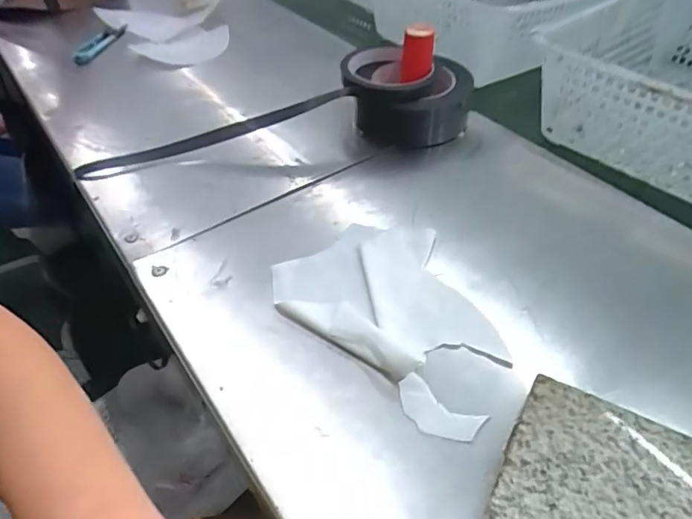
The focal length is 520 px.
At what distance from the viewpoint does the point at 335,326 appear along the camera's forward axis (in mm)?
363

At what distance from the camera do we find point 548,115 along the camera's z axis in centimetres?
58.7

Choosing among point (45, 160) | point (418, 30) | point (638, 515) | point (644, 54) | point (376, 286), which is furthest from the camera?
point (45, 160)

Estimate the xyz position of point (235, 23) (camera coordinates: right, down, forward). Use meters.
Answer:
(-0.186, -0.398, 0.868)

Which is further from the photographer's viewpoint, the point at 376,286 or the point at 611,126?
the point at 611,126

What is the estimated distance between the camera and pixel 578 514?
261 mm

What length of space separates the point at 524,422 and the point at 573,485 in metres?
0.039

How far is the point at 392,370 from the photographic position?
13.32 inches

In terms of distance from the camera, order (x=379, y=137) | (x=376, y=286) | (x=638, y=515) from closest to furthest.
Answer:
(x=638, y=515), (x=376, y=286), (x=379, y=137)

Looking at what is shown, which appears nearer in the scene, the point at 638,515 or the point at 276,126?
the point at 638,515

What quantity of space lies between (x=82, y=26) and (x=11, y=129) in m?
0.317

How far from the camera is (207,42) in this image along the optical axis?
756mm

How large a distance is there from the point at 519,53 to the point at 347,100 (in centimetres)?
28.6

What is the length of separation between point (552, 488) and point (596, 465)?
29 millimetres

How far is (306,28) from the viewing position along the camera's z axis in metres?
0.703

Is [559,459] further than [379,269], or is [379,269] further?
[379,269]

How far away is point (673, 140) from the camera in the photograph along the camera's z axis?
489mm

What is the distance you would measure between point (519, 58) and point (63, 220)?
0.851 m

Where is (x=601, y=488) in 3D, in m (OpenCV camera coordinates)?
(0.134, 0.120, 0.269)

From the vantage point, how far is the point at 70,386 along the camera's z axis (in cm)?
26.5

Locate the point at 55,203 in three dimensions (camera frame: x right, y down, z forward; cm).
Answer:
(-54.3, -10.5, 96.4)

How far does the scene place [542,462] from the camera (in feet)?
0.918

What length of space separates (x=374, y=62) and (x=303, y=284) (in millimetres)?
304
